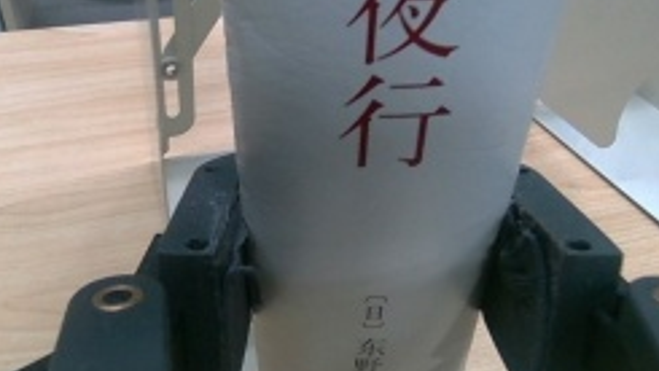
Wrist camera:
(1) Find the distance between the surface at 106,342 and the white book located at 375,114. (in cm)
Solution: 3.9
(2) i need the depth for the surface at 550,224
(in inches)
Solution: 3.1
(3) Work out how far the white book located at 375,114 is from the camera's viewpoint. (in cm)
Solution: 6.5
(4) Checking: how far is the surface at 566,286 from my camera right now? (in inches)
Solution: 2.9
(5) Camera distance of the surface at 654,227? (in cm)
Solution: 28.7
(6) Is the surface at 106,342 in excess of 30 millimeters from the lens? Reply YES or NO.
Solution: YES
